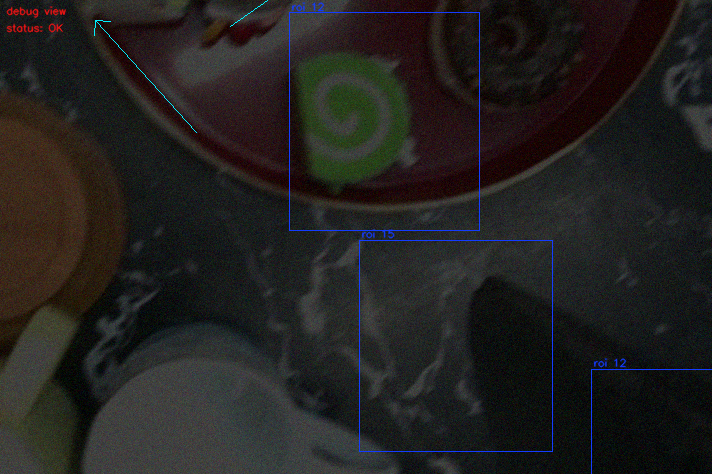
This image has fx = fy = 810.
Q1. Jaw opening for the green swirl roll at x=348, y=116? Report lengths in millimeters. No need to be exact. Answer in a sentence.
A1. I'd estimate 50 millimetres.

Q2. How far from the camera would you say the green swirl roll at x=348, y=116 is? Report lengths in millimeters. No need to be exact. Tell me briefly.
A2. About 354 millimetres.

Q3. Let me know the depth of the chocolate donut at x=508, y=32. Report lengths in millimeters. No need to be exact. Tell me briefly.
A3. Maybe 374 millimetres.

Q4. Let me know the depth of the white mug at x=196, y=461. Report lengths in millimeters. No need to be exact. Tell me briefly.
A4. 319 millimetres from the camera.

